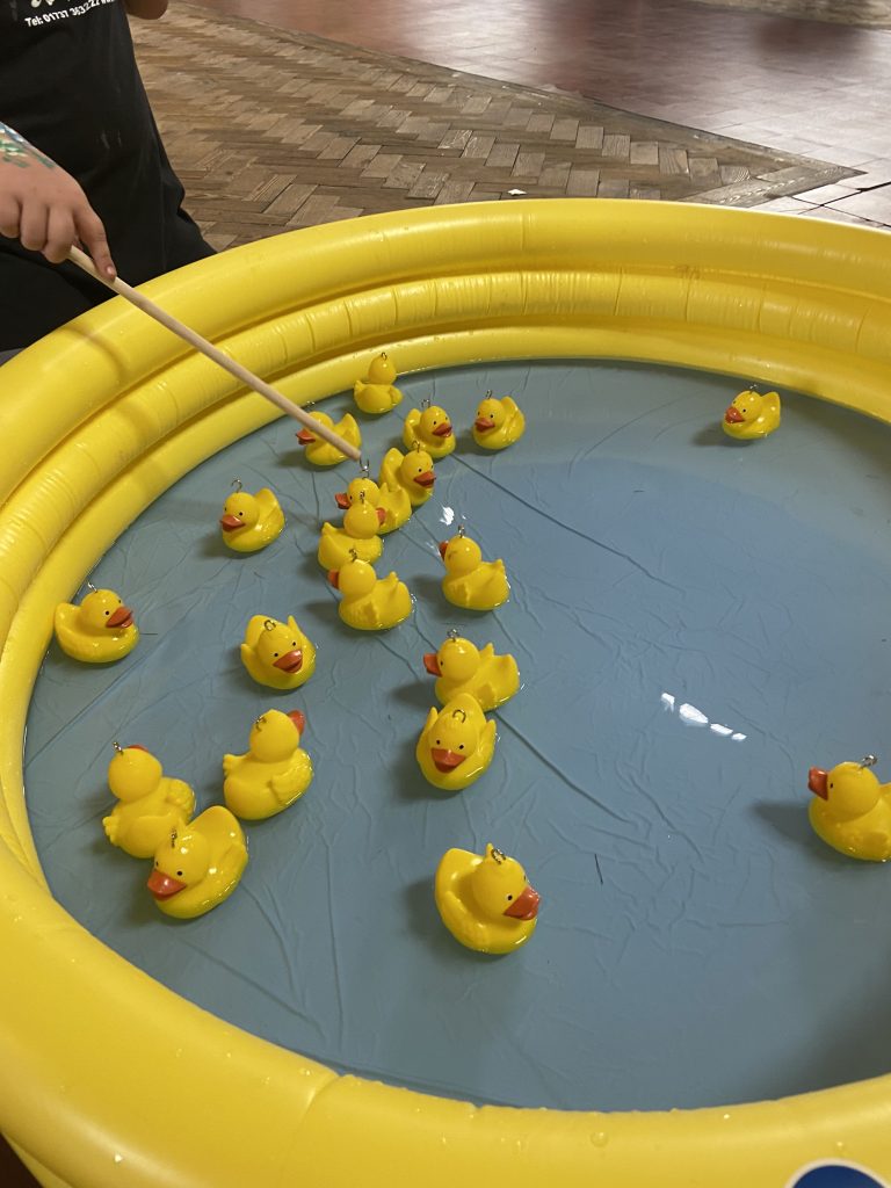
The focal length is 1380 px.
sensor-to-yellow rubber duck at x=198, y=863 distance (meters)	1.07
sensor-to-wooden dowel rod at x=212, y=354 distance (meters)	1.38
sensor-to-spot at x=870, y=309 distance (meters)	1.57
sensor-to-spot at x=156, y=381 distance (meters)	1.48
